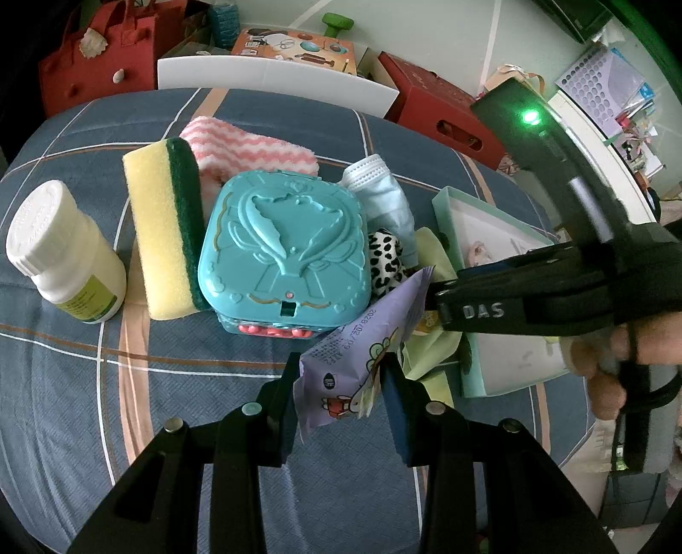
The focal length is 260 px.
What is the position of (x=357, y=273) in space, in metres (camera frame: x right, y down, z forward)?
(0.008, -0.009, 0.121)

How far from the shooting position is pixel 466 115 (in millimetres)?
426

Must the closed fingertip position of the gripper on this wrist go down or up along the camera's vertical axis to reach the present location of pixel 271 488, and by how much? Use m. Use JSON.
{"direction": "down", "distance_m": 0.097}

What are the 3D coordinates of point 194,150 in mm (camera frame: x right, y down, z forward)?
(-107, -105, 149)

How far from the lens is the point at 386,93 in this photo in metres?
0.34

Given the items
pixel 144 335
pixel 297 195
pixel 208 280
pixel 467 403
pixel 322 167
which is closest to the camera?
pixel 208 280

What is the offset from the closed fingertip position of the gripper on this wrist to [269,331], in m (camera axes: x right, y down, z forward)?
(-0.039, -0.014, 0.011)

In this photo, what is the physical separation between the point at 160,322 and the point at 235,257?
10.0 cm

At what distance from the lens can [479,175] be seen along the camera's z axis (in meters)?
0.39

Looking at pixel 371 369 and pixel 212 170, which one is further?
pixel 212 170

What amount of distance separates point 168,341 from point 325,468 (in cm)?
14.0

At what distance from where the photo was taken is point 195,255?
11.0 centimetres

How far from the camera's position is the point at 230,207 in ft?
0.36

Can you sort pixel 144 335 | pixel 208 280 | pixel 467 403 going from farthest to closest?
pixel 467 403, pixel 144 335, pixel 208 280

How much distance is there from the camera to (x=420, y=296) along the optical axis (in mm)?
127

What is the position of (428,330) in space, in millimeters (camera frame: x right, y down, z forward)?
(66, 28, 186)

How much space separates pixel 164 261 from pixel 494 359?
0.978 feet

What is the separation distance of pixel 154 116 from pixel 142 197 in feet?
0.79

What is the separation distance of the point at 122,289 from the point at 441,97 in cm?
60.8

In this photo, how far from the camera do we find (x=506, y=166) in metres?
0.63

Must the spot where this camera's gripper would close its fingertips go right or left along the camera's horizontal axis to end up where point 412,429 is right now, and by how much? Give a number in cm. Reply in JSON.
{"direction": "right", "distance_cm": 2.2}

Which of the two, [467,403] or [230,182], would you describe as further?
[467,403]

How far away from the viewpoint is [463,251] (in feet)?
0.92

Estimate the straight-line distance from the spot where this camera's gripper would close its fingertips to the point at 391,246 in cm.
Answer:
6.6

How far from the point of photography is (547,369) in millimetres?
280

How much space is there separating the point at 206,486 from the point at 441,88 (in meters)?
0.77

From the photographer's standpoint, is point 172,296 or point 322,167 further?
point 322,167
